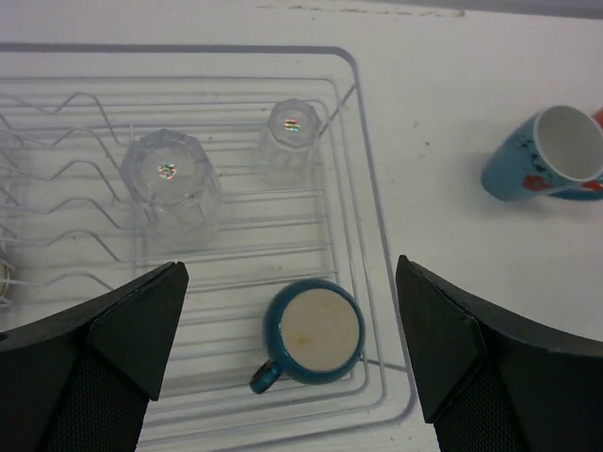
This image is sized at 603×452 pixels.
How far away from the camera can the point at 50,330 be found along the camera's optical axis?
0.275 ft

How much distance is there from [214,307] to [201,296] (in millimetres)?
17

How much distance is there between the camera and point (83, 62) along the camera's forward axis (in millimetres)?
402

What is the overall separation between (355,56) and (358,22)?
56 millimetres

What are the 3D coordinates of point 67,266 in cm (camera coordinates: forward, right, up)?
(34.7, -22.9, -3.5)

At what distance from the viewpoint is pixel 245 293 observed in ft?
1.203

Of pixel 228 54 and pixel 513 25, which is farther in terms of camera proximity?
pixel 513 25

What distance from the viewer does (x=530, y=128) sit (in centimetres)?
35.0

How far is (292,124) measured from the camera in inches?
12.74

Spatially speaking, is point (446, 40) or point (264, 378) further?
point (446, 40)

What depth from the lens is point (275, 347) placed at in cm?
28.0

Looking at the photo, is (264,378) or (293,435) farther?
(293,435)

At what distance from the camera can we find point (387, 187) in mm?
422

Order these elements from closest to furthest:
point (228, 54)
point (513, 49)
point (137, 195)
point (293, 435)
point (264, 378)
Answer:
point (137, 195)
point (264, 378)
point (293, 435)
point (228, 54)
point (513, 49)

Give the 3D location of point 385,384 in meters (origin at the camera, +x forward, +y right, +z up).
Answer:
(0.365, 0.078, -0.155)

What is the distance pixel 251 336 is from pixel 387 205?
205mm

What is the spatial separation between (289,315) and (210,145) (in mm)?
218

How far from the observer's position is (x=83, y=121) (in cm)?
38.5

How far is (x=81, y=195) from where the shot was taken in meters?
0.365

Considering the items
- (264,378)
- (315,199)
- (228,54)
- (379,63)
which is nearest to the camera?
(264,378)

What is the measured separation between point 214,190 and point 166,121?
152mm

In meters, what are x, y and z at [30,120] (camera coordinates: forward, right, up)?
(0.376, -0.287, 0.113)

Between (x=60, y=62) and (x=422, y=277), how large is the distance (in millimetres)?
460
